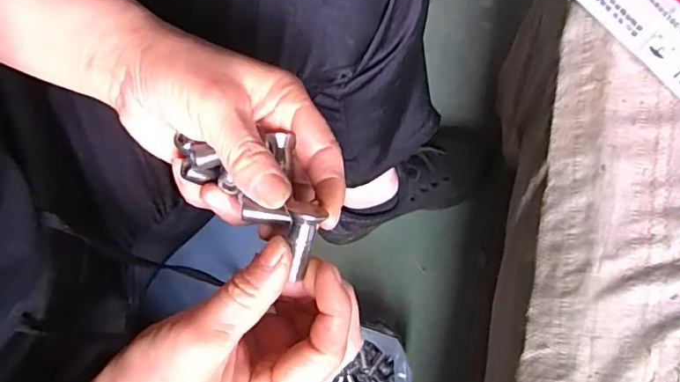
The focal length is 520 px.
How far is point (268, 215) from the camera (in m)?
0.235
